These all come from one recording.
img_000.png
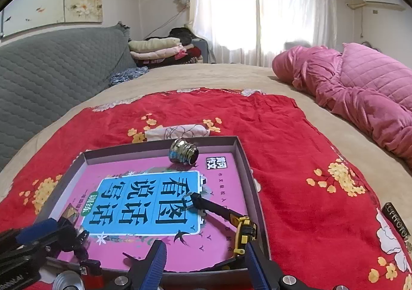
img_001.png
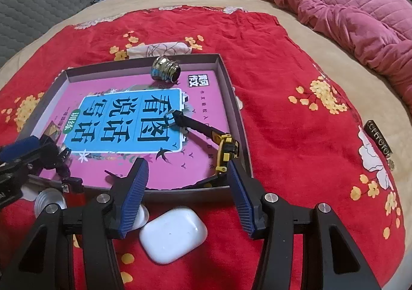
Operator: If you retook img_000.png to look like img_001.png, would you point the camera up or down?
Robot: Down.
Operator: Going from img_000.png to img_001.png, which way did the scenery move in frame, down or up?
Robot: Up.
